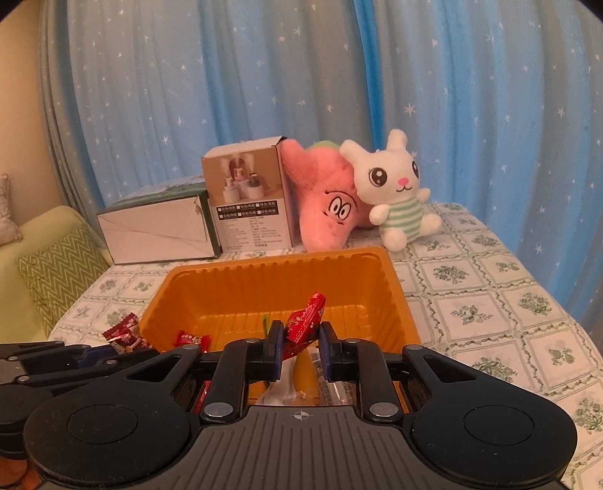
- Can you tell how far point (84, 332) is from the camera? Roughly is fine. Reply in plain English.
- That's 345 mm.
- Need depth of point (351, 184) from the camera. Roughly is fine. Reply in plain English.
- Maybe 442 mm.
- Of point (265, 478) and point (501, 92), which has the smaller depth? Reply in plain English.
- Point (265, 478) sits closer.
